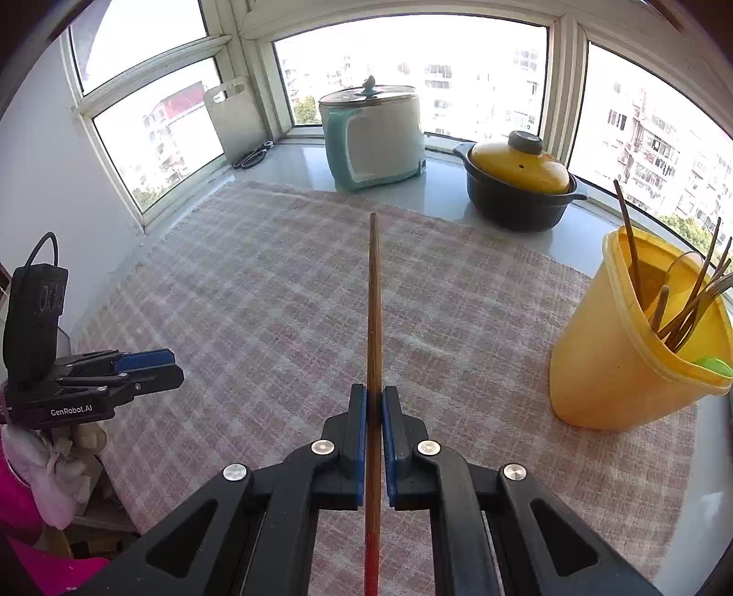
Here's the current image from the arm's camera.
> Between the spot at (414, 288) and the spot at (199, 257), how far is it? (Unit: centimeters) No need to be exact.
About 34 cm
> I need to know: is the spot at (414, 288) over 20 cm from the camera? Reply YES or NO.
YES
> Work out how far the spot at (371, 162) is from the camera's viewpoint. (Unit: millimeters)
About 382 mm
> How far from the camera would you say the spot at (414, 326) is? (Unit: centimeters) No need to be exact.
About 27 cm
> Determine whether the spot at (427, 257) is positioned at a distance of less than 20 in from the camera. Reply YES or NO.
YES
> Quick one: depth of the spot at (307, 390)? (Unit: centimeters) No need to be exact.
About 25 cm
